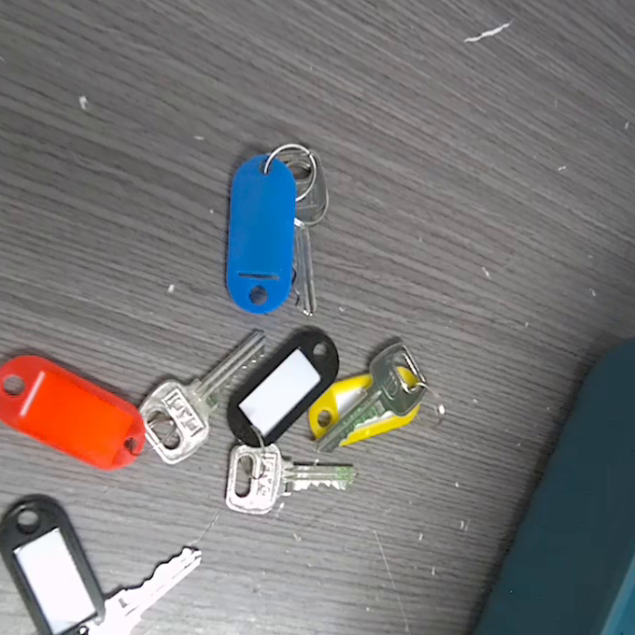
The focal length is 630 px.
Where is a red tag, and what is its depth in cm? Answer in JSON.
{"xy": [77, 417], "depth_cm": 19.7}
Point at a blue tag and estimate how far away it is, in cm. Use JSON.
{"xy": [263, 196], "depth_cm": 21.0}
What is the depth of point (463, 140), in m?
0.245
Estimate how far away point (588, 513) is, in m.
0.240
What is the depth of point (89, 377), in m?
0.201
